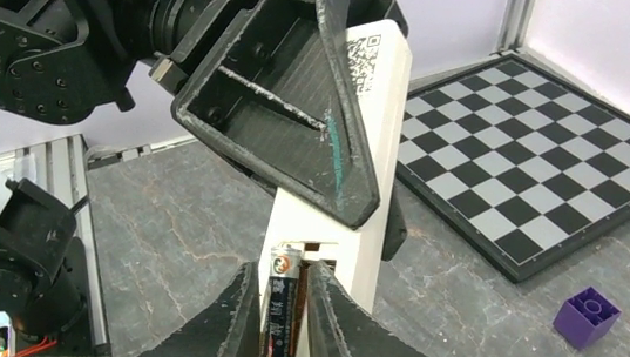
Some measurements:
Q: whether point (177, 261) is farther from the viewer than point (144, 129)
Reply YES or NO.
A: NO
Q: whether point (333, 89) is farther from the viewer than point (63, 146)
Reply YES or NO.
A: NO
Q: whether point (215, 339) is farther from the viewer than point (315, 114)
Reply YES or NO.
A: NO
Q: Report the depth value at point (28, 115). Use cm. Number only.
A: 28.0
